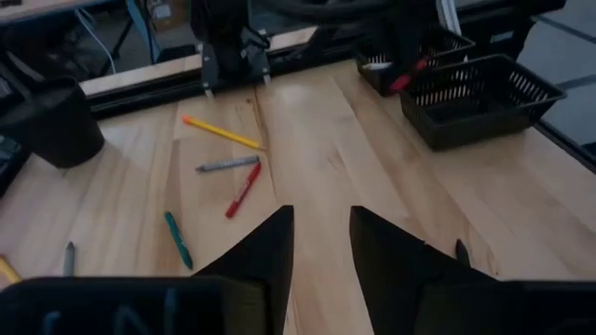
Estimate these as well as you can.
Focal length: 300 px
Query: If two balls were rolled at equal speed straight from the camera, one to the yellow pencil at x=191, y=121 and one to the green pen at x=174, y=231, which object would be hit later, the green pen at x=174, y=231 or the yellow pencil at x=191, y=121?
Result: the yellow pencil
Query: With image rows numbered from the top starting at zero, is the row number of the yellow pencil at x=191, y=121 smaller than that of the green pen at x=174, y=231?
Result: yes
Query: If the yellow pencil at x=191, y=121 were reflected across the gripper in the camera view, which side of the gripper would it end up on, left or right?
Result: right
Query: If the green pen at x=174, y=231 were removed, would the number of items to the left of the gripper, from the camera's view, go down?
Result: yes
Query: Would a stick that only spans the distance from the camera to the green pen at x=174, y=231 be long enough to touch the yellow pencil at x=191, y=121 from the camera?
Result: no
Query: In pixel coordinates with the origin at the top-left and y increasing downward, which has the larger y value: the yellow pencil at x=191, y=121 or the green pen at x=174, y=231?
Result: the green pen
